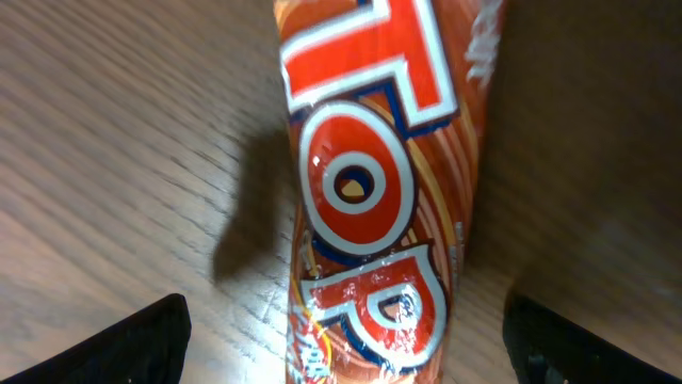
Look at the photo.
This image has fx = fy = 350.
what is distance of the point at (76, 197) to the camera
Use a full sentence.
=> The distance from the camera to the point at (76, 197) is 10.5 cm.
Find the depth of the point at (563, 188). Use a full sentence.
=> The camera is separated from the point at (563, 188) by 8.5 cm.
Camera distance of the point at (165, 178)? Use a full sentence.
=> The point at (165, 178) lies at roughly 9.9 cm from the camera.
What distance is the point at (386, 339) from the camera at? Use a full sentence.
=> The depth of the point at (386, 339) is 8.0 cm.
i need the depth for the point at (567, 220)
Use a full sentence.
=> From the look of it, the point at (567, 220) is 8.7 cm from the camera.
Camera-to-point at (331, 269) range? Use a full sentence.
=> The point at (331, 269) lies at roughly 7.6 cm from the camera.
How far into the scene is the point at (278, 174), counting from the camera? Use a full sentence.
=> The point at (278, 174) appears at a camera distance of 9.4 cm.
